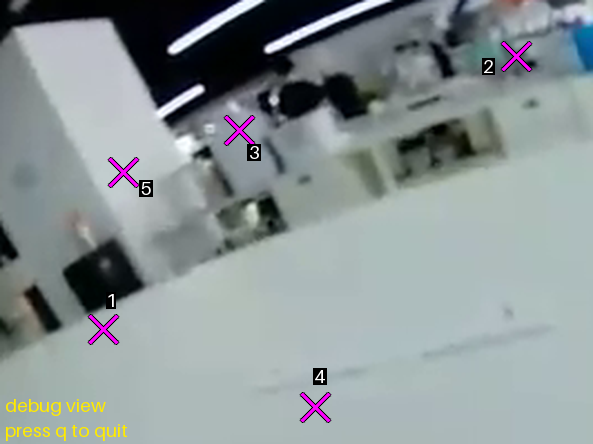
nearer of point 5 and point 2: point 5
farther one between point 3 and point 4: point 3
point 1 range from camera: 1.1 m
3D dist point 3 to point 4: 2.2 m
